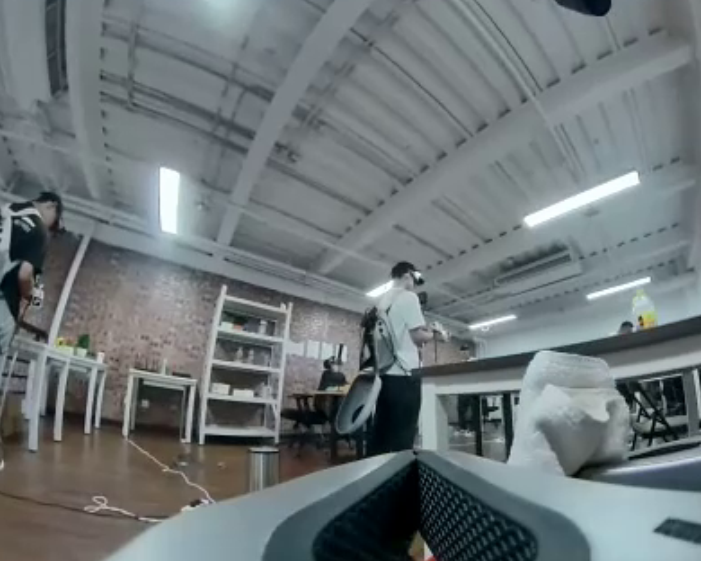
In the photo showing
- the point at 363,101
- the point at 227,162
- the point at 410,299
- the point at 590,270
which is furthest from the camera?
the point at 590,270

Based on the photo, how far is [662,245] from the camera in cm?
264.3

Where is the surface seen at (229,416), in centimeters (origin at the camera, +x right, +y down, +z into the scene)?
(-189.9, 195.3, 374.9)

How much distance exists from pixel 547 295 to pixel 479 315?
5.150 feet

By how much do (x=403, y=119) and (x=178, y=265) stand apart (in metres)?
3.80

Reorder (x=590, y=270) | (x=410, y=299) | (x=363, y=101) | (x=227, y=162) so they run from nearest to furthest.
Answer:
1. (x=410, y=299)
2. (x=363, y=101)
3. (x=227, y=162)
4. (x=590, y=270)

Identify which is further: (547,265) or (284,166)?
(547,265)

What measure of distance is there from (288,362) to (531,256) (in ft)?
15.18

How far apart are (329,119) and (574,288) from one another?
17.390ft

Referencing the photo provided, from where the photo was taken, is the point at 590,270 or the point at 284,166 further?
the point at 590,270

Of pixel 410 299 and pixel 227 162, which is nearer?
pixel 410 299

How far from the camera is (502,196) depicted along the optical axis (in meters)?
3.05

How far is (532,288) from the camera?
461.7 centimetres

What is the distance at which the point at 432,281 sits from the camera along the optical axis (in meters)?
4.92

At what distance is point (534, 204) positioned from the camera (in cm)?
301.9

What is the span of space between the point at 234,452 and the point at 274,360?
5.605 ft

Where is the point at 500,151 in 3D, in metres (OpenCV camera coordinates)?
(1.327, -1.253, 2.172)

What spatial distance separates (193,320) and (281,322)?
4.501 ft

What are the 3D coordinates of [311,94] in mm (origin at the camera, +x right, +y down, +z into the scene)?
(-408, -1661, 2276)

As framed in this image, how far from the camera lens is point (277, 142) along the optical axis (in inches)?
110.44

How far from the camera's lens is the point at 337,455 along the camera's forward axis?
112.49 inches

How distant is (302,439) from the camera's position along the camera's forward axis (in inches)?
126.35

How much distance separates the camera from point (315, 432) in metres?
4.29
